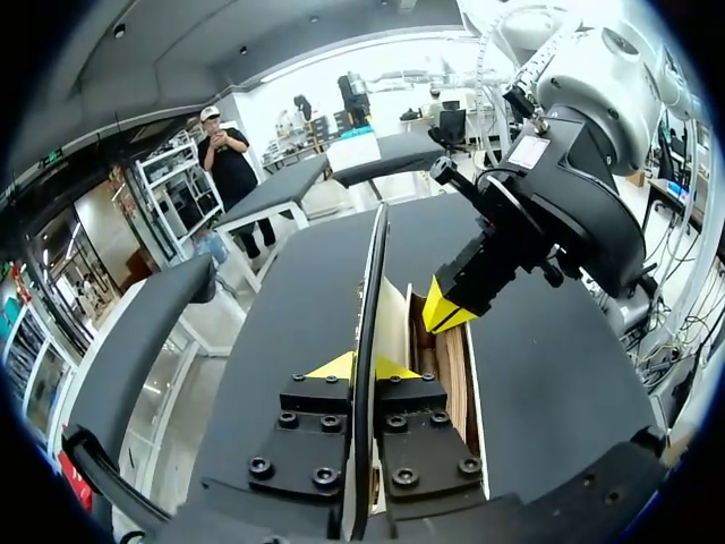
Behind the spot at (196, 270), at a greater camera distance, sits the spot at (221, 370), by 0.46 metres.
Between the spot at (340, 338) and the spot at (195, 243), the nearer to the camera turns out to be the spot at (340, 338).
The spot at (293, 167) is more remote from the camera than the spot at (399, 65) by 1.42 metres.
